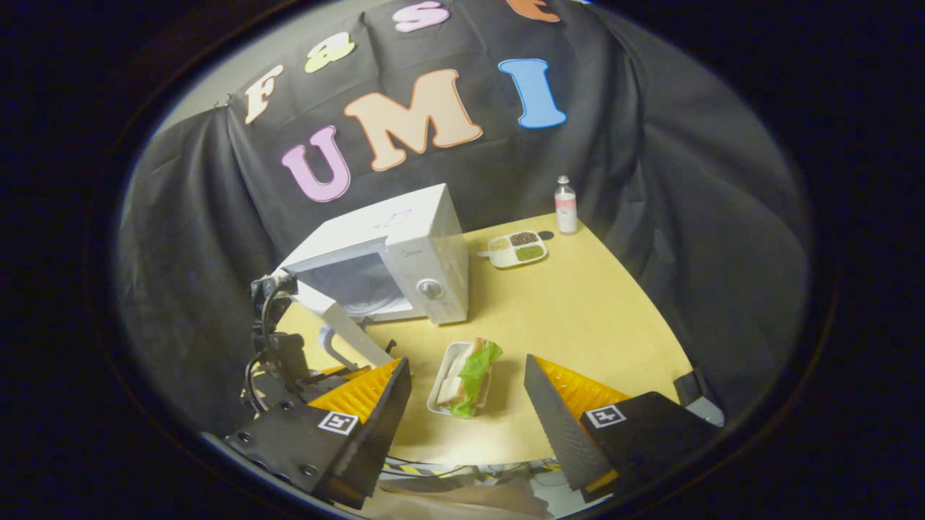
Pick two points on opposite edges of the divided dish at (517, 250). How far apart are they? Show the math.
Actual span ≈ 16.1 cm
Edges: (488, 256), (544, 242)
Span in the image = √((544 - 488)² + (256 - 242)²) = 58 px
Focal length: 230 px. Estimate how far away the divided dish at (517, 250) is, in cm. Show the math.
Depth = focal length × actual span / span in the image = 230 × 16.1 / 58 = 63.8 cm
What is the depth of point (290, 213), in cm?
72.1
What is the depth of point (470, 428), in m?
0.286
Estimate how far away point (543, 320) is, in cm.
42.6
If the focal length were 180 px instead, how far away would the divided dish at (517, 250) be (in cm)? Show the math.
Depth = focal length × actual span / span in the image = 180 × 16.1 / 58 = 50.0 cm
